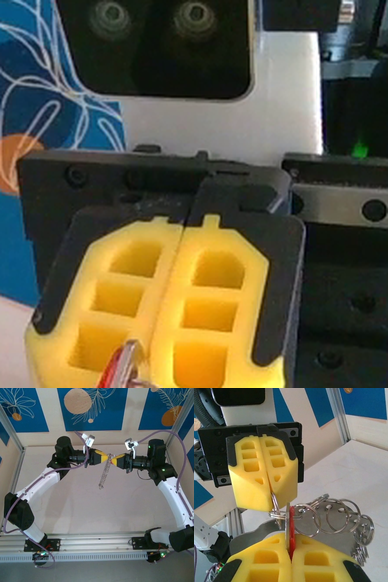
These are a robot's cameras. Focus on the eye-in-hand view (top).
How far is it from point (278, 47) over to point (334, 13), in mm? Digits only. 18
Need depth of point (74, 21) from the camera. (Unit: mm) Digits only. 148
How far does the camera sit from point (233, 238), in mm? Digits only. 146
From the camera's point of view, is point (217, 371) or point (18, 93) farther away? point (18, 93)
